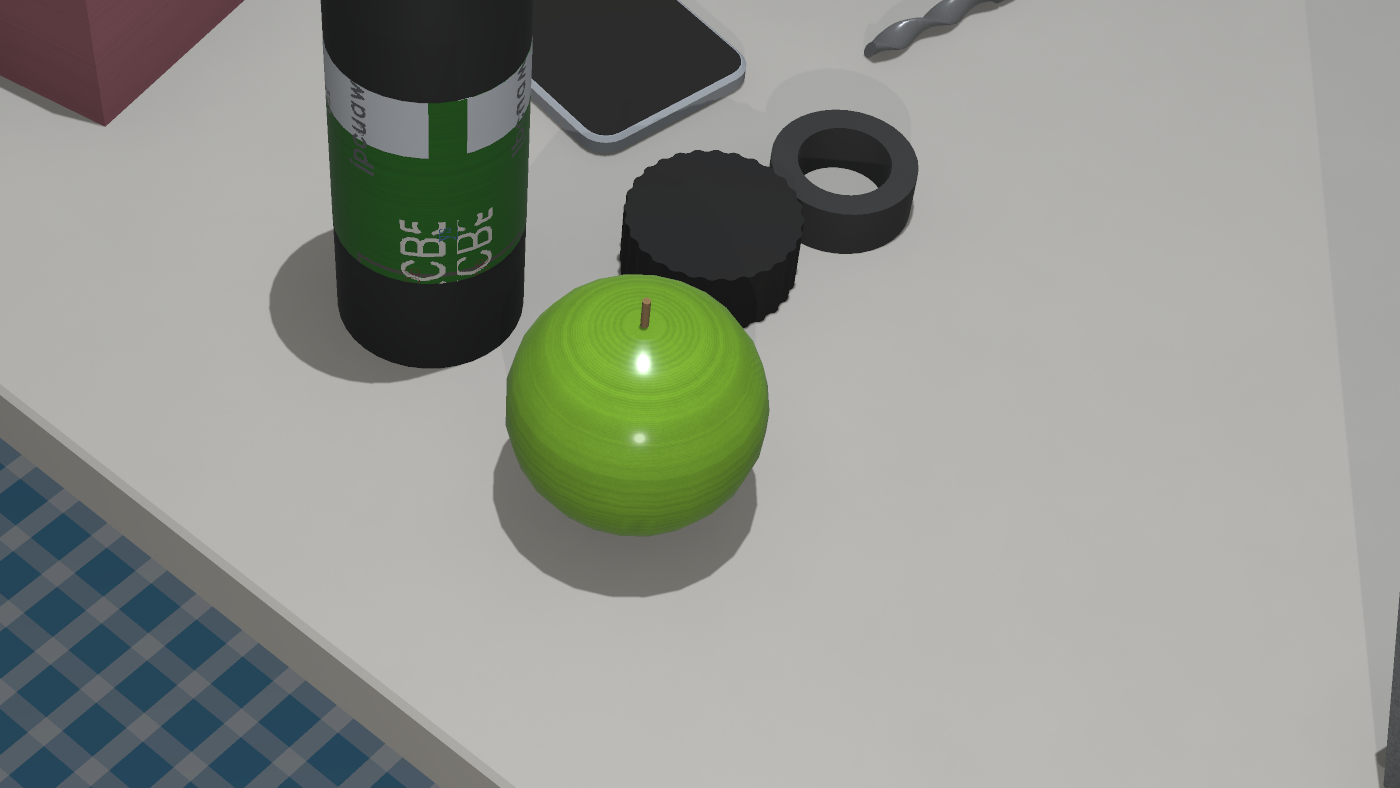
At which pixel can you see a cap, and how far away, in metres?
[715,230], 0.768 metres

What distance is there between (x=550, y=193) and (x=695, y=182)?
0.182 feet

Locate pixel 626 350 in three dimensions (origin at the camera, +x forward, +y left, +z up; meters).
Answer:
(0.671, 0.021, 0.012)

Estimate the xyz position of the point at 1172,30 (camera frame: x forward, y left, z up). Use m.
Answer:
(0.886, -0.176, 0.135)

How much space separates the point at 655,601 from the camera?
0.70 meters

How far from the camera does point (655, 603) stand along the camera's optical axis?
0.70 meters

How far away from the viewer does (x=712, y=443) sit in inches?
26.55

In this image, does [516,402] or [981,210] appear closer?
[516,402]

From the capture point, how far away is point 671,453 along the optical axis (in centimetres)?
67.0

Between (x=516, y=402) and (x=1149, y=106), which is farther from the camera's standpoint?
(x=1149, y=106)

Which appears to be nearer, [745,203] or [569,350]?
[569,350]

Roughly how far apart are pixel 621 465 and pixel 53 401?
0.19 meters

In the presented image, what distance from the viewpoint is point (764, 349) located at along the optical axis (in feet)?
2.53

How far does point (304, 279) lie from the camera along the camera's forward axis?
77.3 cm

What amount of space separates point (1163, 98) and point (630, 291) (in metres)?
0.27

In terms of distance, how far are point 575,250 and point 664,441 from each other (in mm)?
141

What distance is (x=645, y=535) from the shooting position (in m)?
0.70

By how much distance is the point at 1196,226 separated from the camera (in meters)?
0.82
